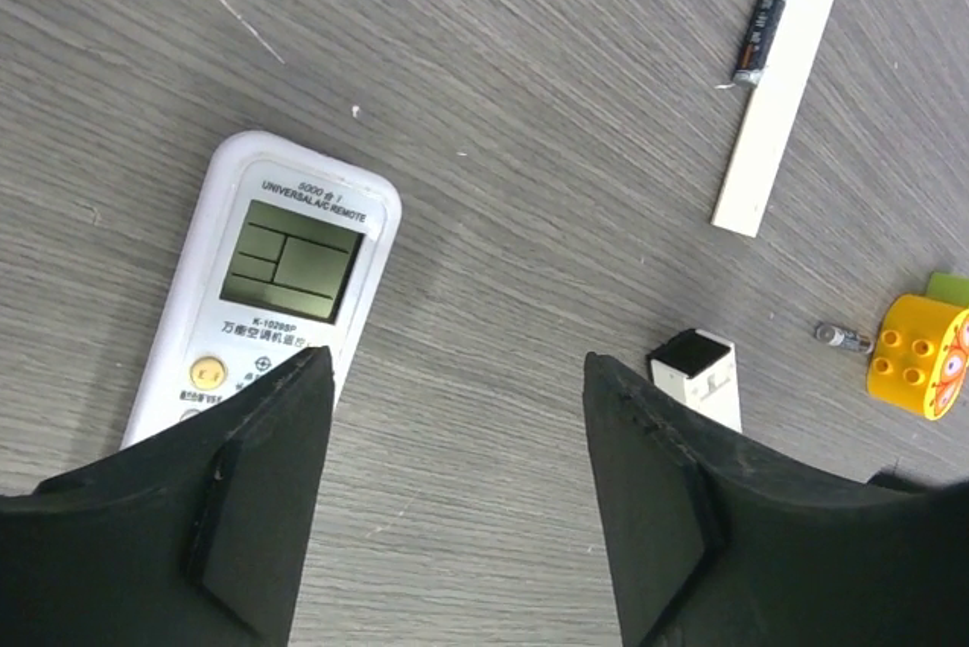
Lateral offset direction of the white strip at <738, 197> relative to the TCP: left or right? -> Right
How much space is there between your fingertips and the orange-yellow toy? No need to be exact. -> About 319mm
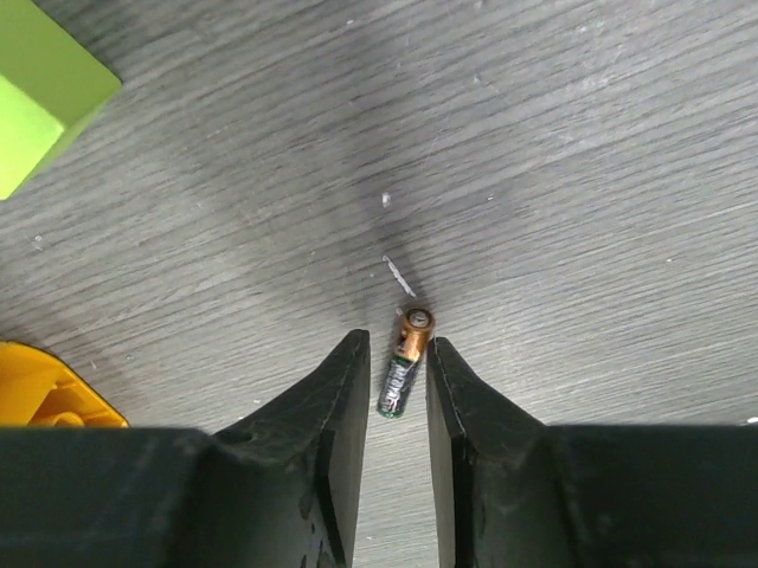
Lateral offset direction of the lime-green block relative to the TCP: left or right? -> Left
